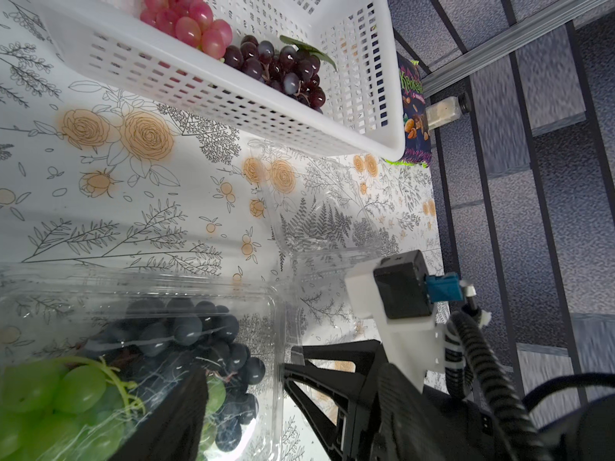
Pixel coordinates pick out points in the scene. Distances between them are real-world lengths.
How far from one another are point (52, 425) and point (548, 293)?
75.5cm

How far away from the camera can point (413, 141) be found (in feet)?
1.71

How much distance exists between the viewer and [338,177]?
0.39 m

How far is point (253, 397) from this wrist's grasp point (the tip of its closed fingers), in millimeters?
119

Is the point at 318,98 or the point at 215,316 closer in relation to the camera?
the point at 215,316

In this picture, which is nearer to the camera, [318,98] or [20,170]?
[20,170]

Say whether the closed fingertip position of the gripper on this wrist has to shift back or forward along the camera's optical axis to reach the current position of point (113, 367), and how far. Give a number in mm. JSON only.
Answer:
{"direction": "forward", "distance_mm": 38}

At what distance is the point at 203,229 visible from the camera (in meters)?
0.23

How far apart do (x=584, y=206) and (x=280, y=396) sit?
653 mm

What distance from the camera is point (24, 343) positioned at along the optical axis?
14.3 centimetres

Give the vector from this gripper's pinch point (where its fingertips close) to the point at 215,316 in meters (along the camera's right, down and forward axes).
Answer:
(-0.060, 0.008, 0.087)

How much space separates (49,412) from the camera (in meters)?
0.10

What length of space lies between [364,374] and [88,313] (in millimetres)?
204

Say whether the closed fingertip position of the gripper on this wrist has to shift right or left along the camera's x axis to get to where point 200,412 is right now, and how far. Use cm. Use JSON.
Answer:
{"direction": "left", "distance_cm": 3.0}

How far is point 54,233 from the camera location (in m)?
0.16

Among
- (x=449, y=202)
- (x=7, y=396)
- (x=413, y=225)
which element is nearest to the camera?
(x=7, y=396)

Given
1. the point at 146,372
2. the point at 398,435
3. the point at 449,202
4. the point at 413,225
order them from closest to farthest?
the point at 398,435 → the point at 146,372 → the point at 413,225 → the point at 449,202

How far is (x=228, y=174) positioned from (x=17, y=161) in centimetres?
15.1

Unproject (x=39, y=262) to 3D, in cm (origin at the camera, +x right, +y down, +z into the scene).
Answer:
(-17.0, 1.9, 15.2)

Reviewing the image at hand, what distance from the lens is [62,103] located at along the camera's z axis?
6.74 inches

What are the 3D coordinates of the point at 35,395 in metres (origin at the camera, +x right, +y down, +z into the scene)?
(-0.113, 0.064, 0.100)

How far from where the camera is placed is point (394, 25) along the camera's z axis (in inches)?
22.36

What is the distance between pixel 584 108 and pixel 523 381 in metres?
0.53

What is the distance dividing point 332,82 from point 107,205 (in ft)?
1.03

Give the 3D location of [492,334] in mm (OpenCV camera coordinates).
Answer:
(421, 222, 626)

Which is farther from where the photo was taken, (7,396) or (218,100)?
(218,100)

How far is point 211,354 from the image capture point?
0.17 m
